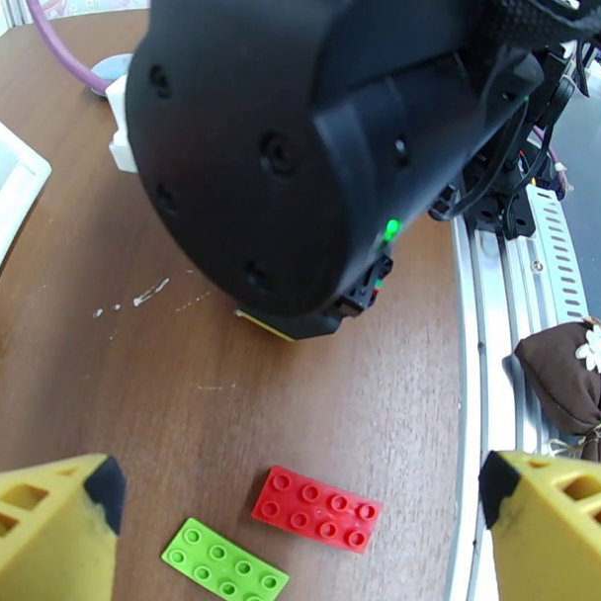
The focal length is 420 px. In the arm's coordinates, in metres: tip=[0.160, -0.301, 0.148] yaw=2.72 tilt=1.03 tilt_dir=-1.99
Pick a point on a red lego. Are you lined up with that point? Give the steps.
Red lego: at (317, 507)
Spot straight below the gripper: (292, 502)
Offset right in the picture ≈ 0.012 m
Offset up in the picture ≈ -0.003 m
Picture right, in the arm's axes = (cos(yaw), sin(yaw)) = (cos(2.72), sin(2.72)) = (-0.912, 0.409)
Picture up, in the arm's axes = (-sin(yaw), cos(yaw)) = (-0.409, -0.912)
Move = offset right · picture right + offset up · picture up = 0.012 · (-0.912, 0.409) + (-0.003) · (-0.409, -0.912) = (-0.010, 0.008) m
New position = tip + move = (0.160, -0.301) + (-0.010, 0.008) = (0.150, -0.293) m
Length of the move = √((-0.010)² + 0.008²) = 0.013 m
Lined up (within 0.02 m)? 0.013 < 0.02, so yes
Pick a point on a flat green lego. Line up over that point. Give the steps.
Flat green lego: at (226, 561)
Spot straight below the gripper: (292, 502)
Offset right in the picture ≈ -0.035 m
Offset up in the picture ≈ -0.037 m
Picture right, in the arm's axes = (cos(yaw), sin(yaw)) = (cos(2.72), sin(2.72)) = (-0.912, 0.409)
Picture up, in the arm's axes = (-sin(yaw), cos(yaw)) = (-0.409, -0.912)
Move = offset right · picture right + offset up · picture up = -0.035 · (-0.912, 0.409) + (-0.037) · (-0.409, -0.912) = (0.047, 0.019) m
New position = tip + move = (0.160, -0.301) + (0.047, 0.019) = (0.207, -0.282) m
Length of the move = √(0.047² + 0.019²) = 0.051 m
Lined up before the move (within 0.02 m)? 0.051 ≥ 0.02, so no
